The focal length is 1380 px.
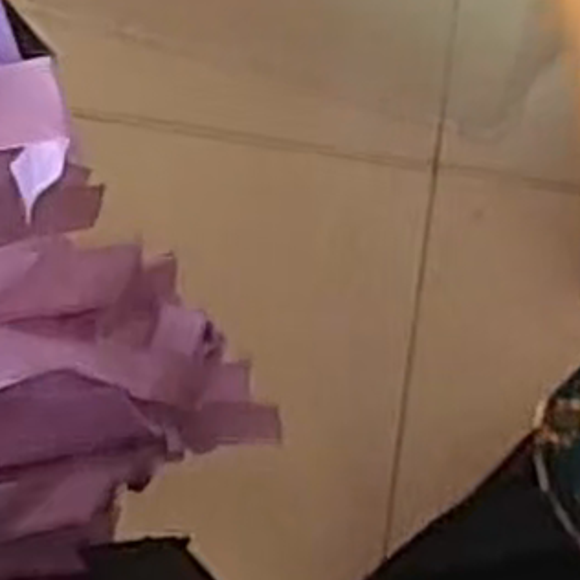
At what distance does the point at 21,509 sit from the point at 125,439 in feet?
0.188

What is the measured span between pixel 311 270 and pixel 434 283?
63 millimetres

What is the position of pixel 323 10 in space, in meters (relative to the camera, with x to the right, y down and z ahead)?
(0.018, -0.146, 0.713)

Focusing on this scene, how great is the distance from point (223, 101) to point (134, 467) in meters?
0.321

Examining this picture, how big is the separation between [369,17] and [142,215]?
0.157 metres

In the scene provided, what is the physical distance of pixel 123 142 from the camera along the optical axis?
0.705 meters

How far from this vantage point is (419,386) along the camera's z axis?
71.1 cm

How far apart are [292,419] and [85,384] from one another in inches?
13.11

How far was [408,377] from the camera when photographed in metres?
0.712

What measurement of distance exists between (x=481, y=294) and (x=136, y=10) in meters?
0.229

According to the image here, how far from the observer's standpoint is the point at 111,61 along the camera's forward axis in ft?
2.302

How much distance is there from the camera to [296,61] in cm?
71.5

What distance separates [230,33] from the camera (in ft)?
2.332

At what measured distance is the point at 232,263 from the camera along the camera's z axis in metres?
0.711

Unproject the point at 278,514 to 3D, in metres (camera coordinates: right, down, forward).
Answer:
(-0.007, 0.113, 0.708)

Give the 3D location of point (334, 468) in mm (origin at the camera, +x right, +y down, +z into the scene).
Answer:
(22, 90, 712)

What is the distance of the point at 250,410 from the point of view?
0.546 meters

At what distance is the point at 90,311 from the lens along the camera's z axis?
401 millimetres
